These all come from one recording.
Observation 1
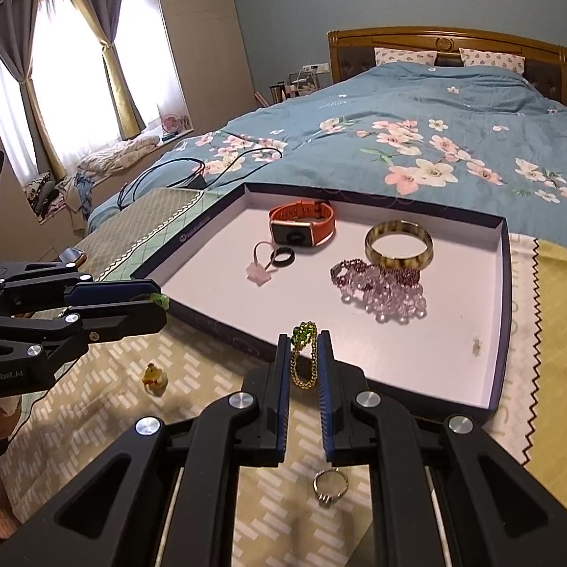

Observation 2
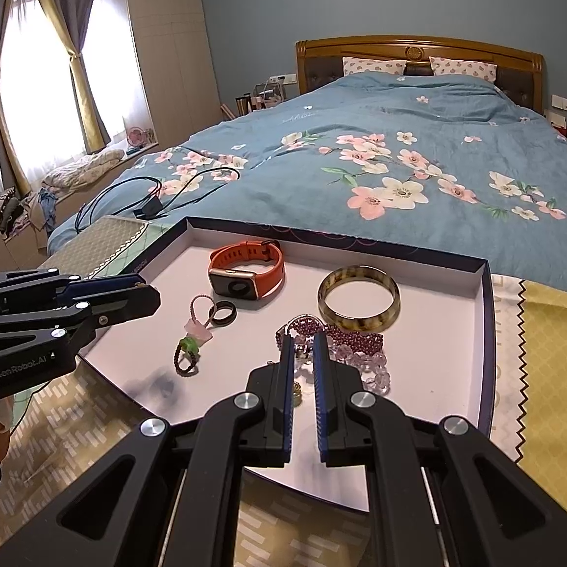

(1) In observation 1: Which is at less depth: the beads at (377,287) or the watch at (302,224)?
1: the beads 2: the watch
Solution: 1
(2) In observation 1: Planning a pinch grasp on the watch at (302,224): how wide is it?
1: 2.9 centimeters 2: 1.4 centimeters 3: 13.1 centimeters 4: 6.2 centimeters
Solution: 4
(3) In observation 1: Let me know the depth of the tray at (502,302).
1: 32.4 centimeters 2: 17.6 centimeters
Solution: 2
